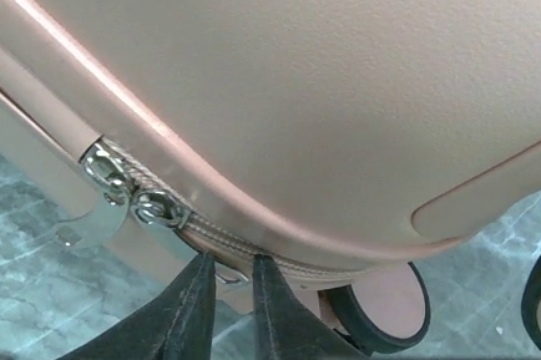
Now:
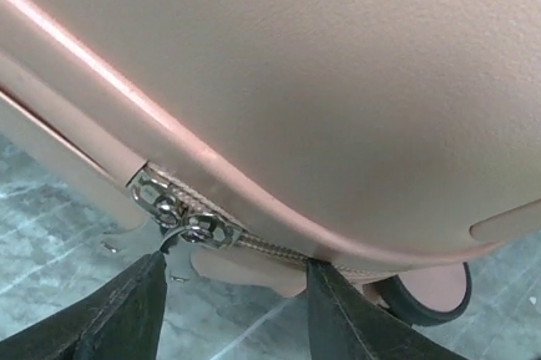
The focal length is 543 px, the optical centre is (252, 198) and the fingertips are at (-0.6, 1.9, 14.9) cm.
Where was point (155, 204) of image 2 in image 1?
[107, 180]
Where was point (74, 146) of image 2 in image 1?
[31, 119]
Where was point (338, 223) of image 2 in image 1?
[283, 206]
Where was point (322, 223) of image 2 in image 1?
[268, 205]
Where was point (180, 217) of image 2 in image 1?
[131, 194]
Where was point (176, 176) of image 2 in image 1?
[129, 152]
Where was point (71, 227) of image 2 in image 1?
[42, 224]
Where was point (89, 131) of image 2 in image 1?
[48, 105]
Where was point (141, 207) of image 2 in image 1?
[93, 183]
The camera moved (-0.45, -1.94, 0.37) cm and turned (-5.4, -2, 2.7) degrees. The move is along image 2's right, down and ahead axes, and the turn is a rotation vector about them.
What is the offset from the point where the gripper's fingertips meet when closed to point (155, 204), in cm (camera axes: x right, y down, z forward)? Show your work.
In image 1: (107, 180)
Lens distortion: small
With the camera's turn undone = (107, 180) rotated by (5.4, 2, -2.7) degrees = (124, 135)
Shift in y = 135 − 204 = -69 px
Pixels from centre = 135 − 198 = -63 px
Depth = (focal length × move down − pixels from centre × move ahead) ÷ shift = (543 × (-1.94) − (-63) × 0.37) ÷ (-69) = (-1053.42 − (-23.31)) ÷ (-69) = -1030.11 ÷ (-69) = 14.9 cm
Right of the camera = (x − centre x) × depth ÷ focal length = (155 − 252) × 14.9 ÷ 543 = -2.7 cm
Down from the camera = (y − centre y) × depth ÷ focal length = (204 − 198) × 14.9 ÷ 543 = 0.2 cm
From the fingertips = (right, down, depth) − fingertips = (-2.7, 0.2, 14.9) − (-0.6, 1.9, 14.9) = (-2.1, -1.7, 0.0) cm
Would the fingertips close on that exact spot? maybe
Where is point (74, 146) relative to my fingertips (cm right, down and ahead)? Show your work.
In image 1: (31, 119)
Lens distortion: small
With the camera's turn undone = (31, 119) rotated by (5.4, 2, -2.7) degrees = (45, 78)
Shift in y = 78 − 146 = -68 px
Pixels from centre = 78 − 198 = -120 px
Depth = (focal length × move down − pixels from centre × move ahead) ÷ shift = (543 × (-1.94) − (-120) × 0.37) ÷ (-68) = (-1053.42 − (-44.4)) ÷ (-68) = -1009.02 ÷ (-68) = 14.8 cm
Right of the camera = (x − centre x) × depth ÷ focal length = (74 − 252) × 14.8 ÷ 543 = -4.9 cm
Down from the camera = (y − centre y) × depth ÷ focal length = (146 − 198) × 14.8 ÷ 543 = -1.4 cm
From the fingertips = (right, down, depth) − fingertips = (-4.9, -1.4, 14.8) − (-0.6, 1.9, 14.9) = (-4.3, -3.3, -0.1) cm
Would the fingertips close on that exact spot? no
